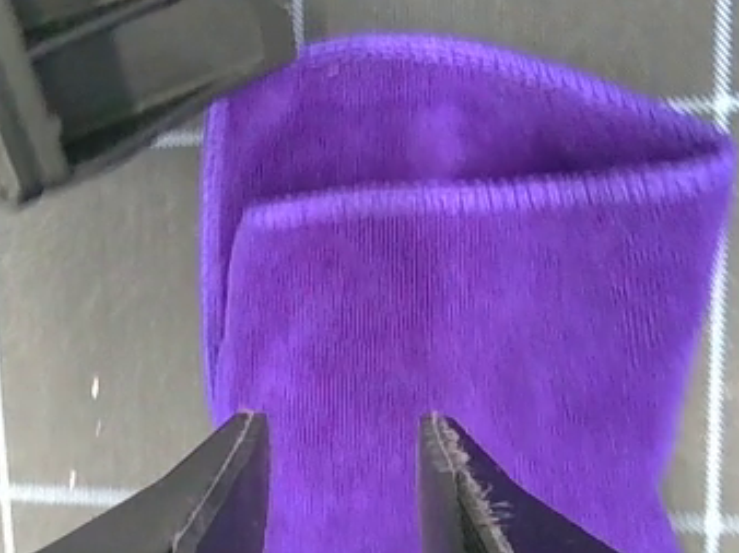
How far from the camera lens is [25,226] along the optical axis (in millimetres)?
261

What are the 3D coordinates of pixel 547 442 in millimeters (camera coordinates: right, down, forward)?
(43, 40, 205)

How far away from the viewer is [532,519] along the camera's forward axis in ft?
0.315

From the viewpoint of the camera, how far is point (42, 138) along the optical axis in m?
0.149

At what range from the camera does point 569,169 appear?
0.214 metres

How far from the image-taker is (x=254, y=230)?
0.734 ft

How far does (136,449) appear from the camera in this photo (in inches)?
10.13

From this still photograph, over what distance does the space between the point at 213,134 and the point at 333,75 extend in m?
0.036

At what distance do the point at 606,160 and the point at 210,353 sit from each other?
12.1 cm

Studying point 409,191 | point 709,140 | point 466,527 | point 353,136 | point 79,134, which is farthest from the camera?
point 353,136

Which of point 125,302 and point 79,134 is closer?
point 79,134

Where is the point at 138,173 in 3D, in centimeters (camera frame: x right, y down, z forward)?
(-6.8, -3.0, 25.2)

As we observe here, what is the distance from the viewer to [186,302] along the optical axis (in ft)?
0.823

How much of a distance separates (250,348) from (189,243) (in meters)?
0.038

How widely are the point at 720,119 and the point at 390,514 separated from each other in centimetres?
13.3

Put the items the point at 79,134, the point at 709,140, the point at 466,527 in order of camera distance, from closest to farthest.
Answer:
the point at 466,527
the point at 79,134
the point at 709,140

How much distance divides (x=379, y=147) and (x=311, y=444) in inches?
3.27

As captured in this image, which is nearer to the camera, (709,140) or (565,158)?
(709,140)

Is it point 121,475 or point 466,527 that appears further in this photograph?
point 121,475

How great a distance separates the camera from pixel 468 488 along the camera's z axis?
106 millimetres

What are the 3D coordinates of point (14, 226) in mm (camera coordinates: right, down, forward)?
(-109, -15, 262)

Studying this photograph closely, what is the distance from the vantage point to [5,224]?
0.263m

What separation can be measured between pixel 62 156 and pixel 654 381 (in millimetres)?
137
